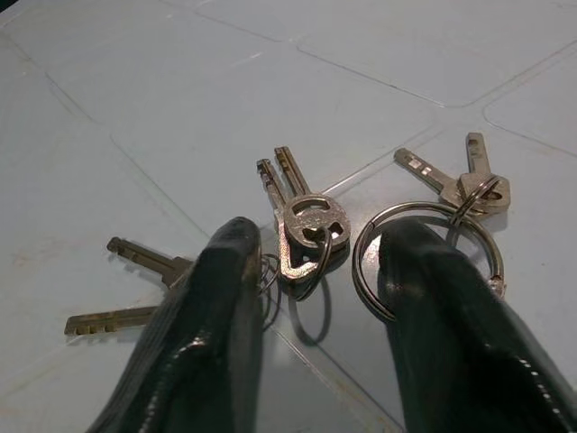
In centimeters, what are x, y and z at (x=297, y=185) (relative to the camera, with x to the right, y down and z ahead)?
(0.3, -0.9, 13.3)

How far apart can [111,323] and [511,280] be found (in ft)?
0.376

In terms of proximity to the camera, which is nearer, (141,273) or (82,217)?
(141,273)

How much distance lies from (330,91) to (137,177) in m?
0.098

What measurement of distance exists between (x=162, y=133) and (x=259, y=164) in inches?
2.39

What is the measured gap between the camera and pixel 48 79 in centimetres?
24.7

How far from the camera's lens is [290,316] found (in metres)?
0.105

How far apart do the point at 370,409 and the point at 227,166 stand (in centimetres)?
10.3

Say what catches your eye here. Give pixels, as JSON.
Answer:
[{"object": "large key ring", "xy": [431, 207]}]

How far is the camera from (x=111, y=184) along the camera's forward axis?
6.23 inches

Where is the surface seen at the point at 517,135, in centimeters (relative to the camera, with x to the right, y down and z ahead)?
(8.6, -2.8, 13.8)

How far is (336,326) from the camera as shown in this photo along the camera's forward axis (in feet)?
0.329

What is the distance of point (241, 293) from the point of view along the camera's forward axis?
0.077m

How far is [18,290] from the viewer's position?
0.126 meters

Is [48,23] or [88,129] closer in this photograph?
[88,129]

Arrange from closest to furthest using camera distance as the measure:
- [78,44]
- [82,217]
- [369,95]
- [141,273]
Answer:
[141,273] → [82,217] → [369,95] → [78,44]

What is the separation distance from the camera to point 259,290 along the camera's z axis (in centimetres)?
10.3

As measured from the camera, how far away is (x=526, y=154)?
13.0 cm
